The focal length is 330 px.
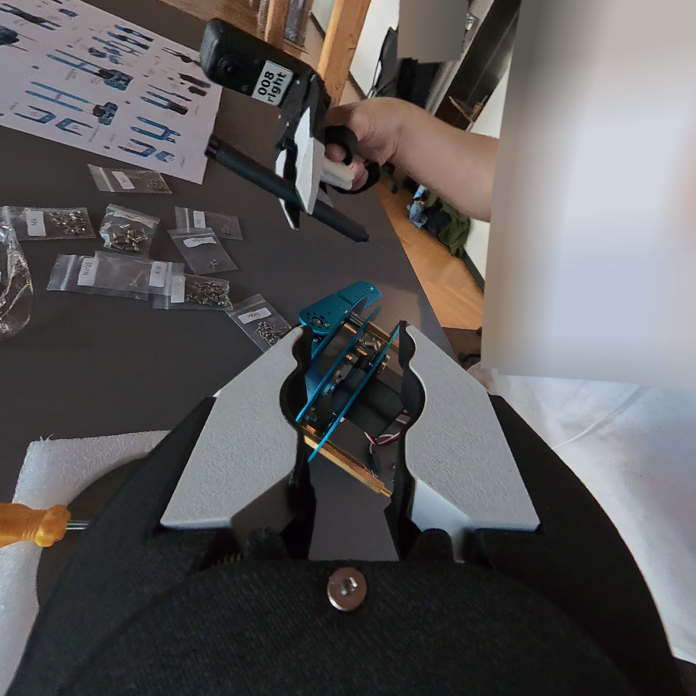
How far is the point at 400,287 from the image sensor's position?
1.401 feet

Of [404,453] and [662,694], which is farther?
[404,453]

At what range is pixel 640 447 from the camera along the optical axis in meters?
0.243

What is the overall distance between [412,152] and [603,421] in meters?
0.339

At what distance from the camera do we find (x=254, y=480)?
0.231 feet

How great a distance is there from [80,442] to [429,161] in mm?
417

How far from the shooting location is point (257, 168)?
11.00 inches

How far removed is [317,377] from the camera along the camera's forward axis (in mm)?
195

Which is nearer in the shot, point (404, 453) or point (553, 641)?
point (553, 641)

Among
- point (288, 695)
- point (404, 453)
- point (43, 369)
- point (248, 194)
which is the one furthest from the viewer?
point (248, 194)

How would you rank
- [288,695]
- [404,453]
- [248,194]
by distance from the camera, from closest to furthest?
[288,695] → [404,453] → [248,194]

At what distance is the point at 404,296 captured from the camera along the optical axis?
0.420 meters

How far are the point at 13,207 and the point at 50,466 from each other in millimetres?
232

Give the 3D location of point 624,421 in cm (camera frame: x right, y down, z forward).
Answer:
(21.8, 5.8, 25.2)

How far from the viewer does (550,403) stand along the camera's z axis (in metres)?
0.299

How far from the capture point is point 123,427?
213 millimetres

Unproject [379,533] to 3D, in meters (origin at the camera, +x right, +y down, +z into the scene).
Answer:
(0.024, 0.132, 0.232)

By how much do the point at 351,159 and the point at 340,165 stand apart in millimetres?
14

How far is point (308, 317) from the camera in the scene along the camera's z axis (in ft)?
0.721

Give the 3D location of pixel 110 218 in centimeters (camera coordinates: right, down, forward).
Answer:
(-20.9, -11.4, 30.4)

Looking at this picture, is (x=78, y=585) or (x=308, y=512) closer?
(x=78, y=585)

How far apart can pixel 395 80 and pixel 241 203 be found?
3.010m

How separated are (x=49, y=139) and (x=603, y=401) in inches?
22.35
